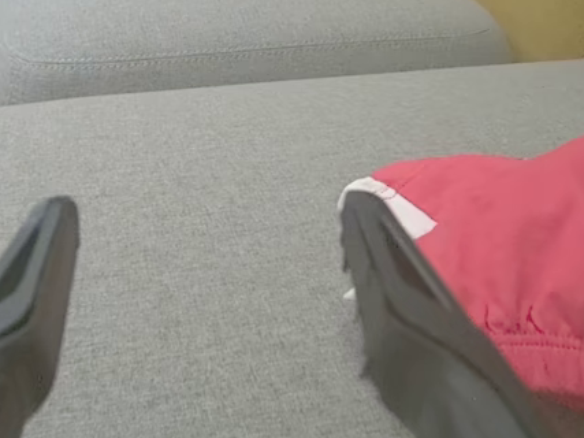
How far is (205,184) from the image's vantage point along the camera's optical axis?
0.358 meters

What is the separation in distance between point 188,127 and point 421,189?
16.4cm

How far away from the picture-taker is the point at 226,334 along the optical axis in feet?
0.903

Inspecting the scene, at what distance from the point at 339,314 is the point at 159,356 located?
0.077m

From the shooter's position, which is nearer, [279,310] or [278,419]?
[278,419]

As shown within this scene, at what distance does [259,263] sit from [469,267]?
0.103m

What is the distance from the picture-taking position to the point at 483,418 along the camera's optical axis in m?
0.073

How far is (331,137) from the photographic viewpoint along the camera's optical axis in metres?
0.409

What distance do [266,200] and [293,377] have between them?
0.111 m

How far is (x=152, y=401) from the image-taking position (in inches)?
9.74

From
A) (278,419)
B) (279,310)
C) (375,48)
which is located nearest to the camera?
(278,419)

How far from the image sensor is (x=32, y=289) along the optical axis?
82 mm

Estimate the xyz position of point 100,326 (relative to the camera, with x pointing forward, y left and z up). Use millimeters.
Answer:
(272, 79, -44)

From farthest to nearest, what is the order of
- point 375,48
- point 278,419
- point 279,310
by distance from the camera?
point 375,48, point 279,310, point 278,419

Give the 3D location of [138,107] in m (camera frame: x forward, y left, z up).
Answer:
(0.446, 0.105, 0.077)

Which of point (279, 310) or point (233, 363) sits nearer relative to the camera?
point (233, 363)

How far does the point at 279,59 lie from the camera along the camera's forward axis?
64.5 cm

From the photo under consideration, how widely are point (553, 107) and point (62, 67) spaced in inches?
16.11

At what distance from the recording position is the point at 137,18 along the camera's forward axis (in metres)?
0.631

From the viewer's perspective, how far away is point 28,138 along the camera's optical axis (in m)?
0.395

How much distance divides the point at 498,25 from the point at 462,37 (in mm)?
75

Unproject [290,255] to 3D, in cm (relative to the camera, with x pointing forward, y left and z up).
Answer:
(31.5, 0.1, -1.6)
